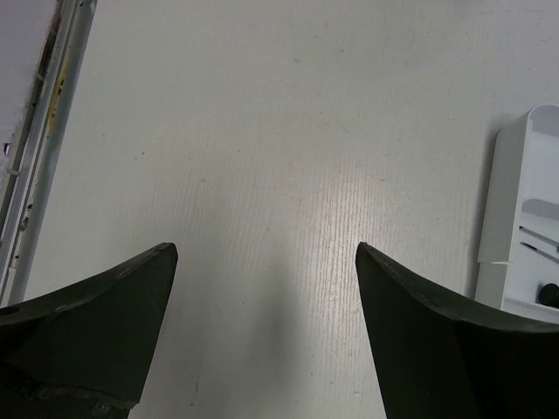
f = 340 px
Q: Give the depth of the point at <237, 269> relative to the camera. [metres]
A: Around 0.290 metres.
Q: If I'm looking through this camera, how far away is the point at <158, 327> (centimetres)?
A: Approximately 13.1 centimetres.
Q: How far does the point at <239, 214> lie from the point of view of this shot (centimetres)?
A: Around 29.8 centimetres.
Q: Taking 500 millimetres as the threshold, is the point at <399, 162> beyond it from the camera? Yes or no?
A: No.
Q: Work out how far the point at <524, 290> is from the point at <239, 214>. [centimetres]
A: Approximately 24.9 centimetres.
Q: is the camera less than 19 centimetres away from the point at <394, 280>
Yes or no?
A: Yes.
